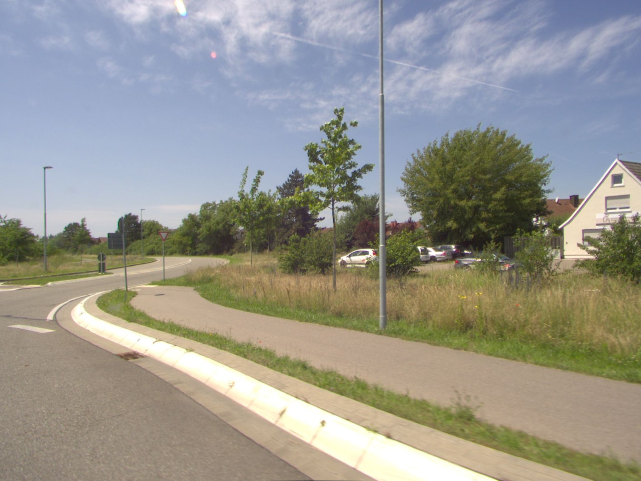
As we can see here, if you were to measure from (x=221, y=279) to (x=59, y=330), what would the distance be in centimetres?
1004

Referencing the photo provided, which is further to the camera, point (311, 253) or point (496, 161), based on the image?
point (496, 161)

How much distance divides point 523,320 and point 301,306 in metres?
5.48

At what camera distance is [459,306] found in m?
7.75

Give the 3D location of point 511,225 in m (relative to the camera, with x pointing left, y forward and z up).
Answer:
(-19.82, 41.14, 1.45)

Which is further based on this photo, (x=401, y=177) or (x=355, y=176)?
(x=401, y=177)

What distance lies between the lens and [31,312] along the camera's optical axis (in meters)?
10.4

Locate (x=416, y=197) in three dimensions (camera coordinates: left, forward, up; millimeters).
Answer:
(-10591, 43464, 4520)

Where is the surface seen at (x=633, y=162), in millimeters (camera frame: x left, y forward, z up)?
(-26878, 34332, 6385)

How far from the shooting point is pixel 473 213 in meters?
41.4

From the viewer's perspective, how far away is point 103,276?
83.5ft

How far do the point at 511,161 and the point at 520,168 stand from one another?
4.77 feet

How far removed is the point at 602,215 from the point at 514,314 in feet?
113

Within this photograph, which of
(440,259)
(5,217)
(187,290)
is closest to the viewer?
(187,290)

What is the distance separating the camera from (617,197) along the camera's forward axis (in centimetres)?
3375

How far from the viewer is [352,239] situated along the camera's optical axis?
56.2 m

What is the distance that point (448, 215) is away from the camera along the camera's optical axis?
138 feet

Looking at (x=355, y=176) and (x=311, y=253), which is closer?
(x=355, y=176)

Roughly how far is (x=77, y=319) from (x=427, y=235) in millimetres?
38636

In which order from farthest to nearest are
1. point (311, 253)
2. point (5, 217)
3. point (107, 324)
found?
point (5, 217) > point (311, 253) > point (107, 324)

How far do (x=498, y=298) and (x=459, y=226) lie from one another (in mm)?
32315

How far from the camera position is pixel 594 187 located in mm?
34664

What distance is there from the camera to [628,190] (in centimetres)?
3311
